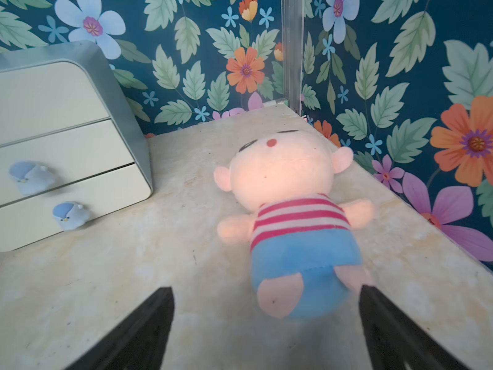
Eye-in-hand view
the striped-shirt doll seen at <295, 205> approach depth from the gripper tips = 0.08m
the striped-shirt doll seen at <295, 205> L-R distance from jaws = right 0.03m
